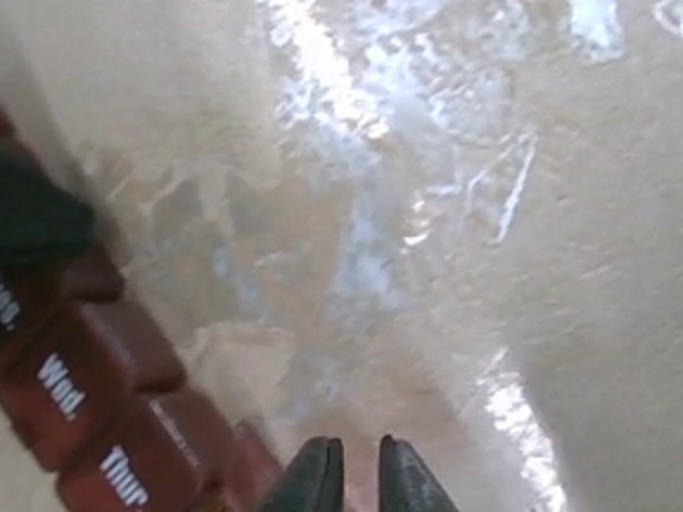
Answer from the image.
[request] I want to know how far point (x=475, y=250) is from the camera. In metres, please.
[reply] 0.201 metres
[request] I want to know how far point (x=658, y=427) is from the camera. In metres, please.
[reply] 0.183 metres
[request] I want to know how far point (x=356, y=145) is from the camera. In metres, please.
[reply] 0.214 metres
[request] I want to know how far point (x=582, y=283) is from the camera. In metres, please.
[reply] 0.190 metres
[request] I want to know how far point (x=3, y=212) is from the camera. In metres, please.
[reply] 0.211 metres
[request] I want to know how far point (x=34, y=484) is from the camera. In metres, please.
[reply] 0.259 metres
